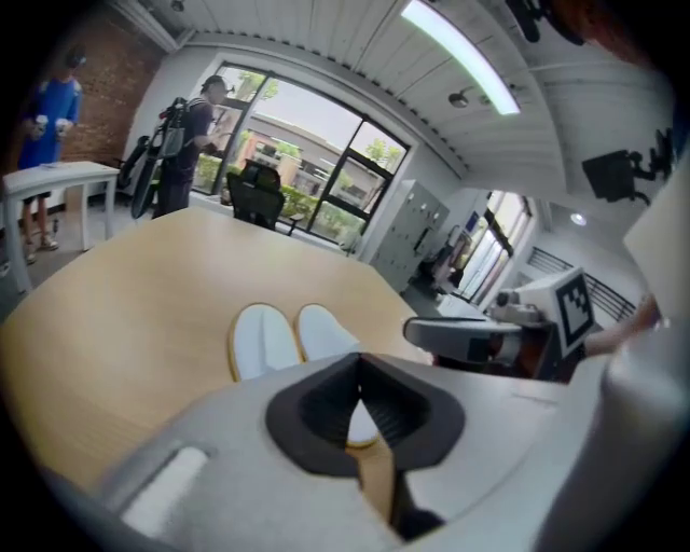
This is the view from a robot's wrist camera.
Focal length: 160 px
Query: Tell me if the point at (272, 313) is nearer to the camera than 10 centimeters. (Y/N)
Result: N
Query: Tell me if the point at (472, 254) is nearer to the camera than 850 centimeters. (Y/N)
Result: Y
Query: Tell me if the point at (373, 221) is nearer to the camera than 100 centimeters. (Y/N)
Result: N
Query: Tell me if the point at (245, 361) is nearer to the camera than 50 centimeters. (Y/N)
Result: Y
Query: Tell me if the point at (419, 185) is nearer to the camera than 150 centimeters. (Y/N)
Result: N
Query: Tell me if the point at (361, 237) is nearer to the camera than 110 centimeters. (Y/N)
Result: N
